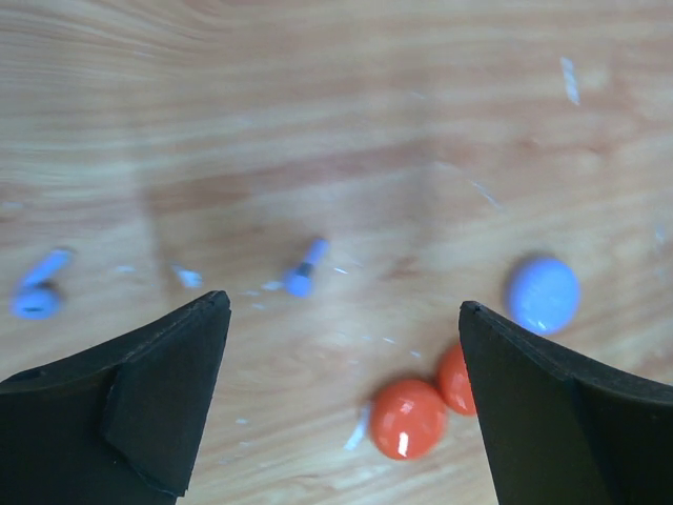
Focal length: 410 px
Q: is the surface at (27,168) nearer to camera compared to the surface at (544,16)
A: Yep.
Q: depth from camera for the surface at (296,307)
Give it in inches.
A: 8.8 inches.
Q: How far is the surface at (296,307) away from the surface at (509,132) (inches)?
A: 6.5 inches.
